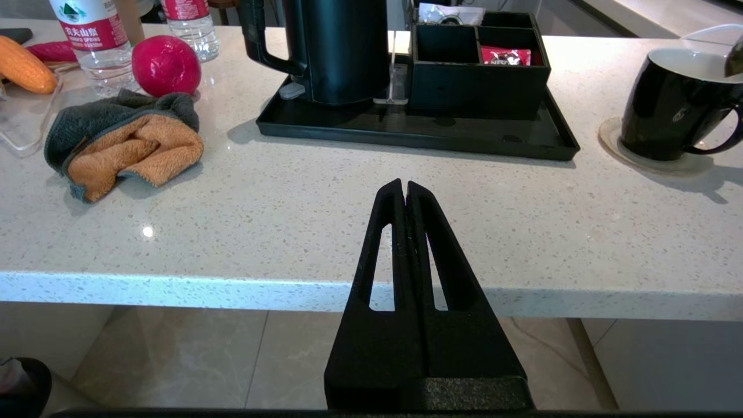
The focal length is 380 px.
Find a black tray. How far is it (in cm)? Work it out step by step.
Pixel: (364, 122)
Edge pixels: (270, 100), (568, 126)
Span in the image = sqrt((568 - 270)^2 + (126 - 100)^2) = 299 px
Physical span: about 36.6 cm
Depth = focal length * physical span / span in the image = 380 * 36.6 / 299 = 46.5 cm
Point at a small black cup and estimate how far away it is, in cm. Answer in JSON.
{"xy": [685, 96], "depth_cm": 35.9}
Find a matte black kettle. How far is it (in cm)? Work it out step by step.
Pixel: (336, 62)
Edge pixels: (247, 52), (388, 52)
Span in the image = 388 - 247 = 141 px
Physical span: about 16.6 cm
Depth = focal length * physical span / span in the image = 380 * 16.6 / 141 = 44.7 cm
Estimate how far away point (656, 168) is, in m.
0.41
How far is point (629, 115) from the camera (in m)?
0.42
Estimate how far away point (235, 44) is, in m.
0.65
